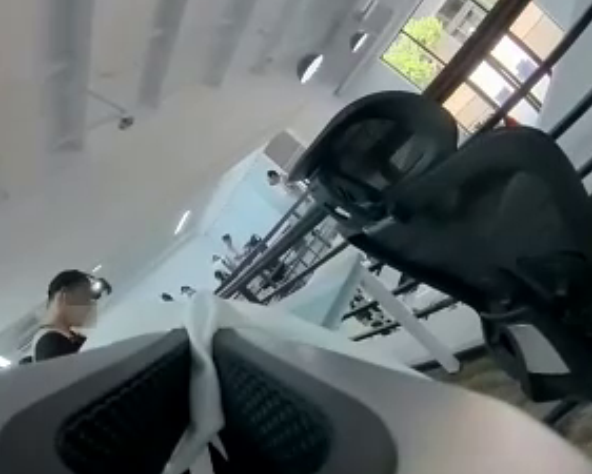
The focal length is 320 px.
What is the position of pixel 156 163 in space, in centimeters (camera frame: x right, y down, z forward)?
(-195.1, -102.1, 410.4)

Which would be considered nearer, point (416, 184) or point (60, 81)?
point (416, 184)

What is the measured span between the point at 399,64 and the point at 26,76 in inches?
291.68

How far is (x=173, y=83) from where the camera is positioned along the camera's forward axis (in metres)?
4.251

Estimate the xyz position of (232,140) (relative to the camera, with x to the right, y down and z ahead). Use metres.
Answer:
(-1.014, -1.602, 5.022)

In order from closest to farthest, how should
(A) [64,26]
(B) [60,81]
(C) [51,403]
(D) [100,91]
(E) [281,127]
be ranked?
1. (C) [51,403]
2. (A) [64,26]
3. (B) [60,81]
4. (D) [100,91]
5. (E) [281,127]

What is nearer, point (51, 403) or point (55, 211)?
point (51, 403)

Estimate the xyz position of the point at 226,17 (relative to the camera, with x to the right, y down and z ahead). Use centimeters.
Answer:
(-93.8, -337.7, 409.9)

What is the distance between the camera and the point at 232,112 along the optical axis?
5.172 metres

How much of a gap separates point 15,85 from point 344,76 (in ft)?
21.827

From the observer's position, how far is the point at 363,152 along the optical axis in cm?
48.1

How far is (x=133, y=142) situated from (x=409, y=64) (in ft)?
20.832

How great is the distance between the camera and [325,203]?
21.48 inches

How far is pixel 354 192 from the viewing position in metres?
0.513

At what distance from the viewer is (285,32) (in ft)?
17.286

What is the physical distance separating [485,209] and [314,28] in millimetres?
6725

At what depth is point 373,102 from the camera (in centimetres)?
42.9

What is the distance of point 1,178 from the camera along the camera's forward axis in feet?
8.163

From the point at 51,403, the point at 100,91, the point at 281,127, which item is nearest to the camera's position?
the point at 51,403

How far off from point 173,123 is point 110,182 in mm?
1443

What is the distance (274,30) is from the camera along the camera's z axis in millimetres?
5033

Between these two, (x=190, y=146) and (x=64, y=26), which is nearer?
(x=64, y=26)

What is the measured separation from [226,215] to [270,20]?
12.358 feet
